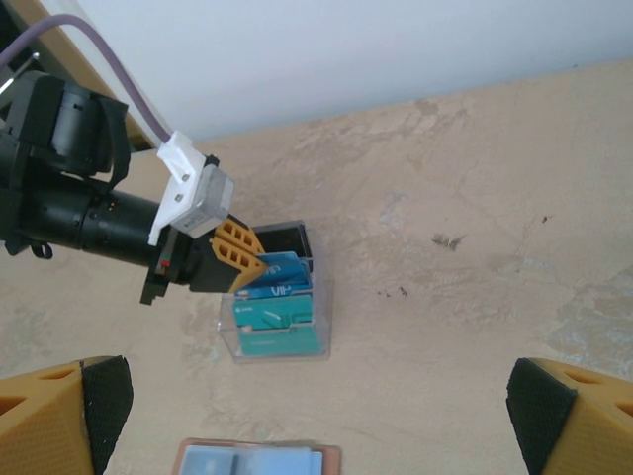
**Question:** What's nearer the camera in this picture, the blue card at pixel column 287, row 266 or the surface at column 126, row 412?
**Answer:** Closer: the surface at column 126, row 412

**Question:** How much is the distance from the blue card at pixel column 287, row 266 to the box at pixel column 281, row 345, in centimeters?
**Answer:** Estimated: 7.9 cm.

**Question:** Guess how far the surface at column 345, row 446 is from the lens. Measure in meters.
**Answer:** It's roughly 0.330 m from the lens.

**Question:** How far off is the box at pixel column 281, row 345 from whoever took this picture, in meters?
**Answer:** Close to 0.389 m.

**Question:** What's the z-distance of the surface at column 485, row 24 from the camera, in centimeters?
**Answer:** Roughly 54.8 cm from the viewpoint.

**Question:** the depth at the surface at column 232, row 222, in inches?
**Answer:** I'd say 14.0 in.

